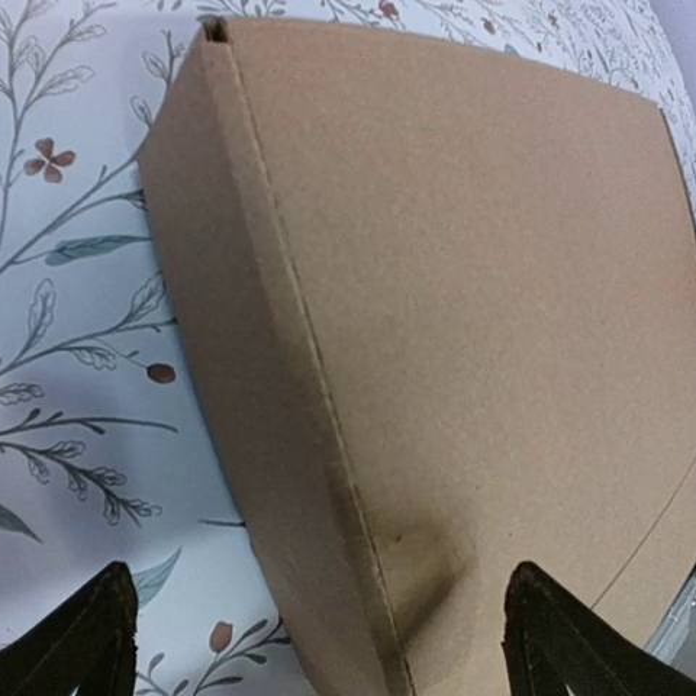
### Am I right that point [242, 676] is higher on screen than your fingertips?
no

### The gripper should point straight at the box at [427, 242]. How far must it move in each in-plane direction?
2.2 centimeters right, then 6.3 centimeters up

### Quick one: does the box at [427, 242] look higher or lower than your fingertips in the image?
higher

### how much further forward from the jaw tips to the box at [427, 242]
3.8 centimeters

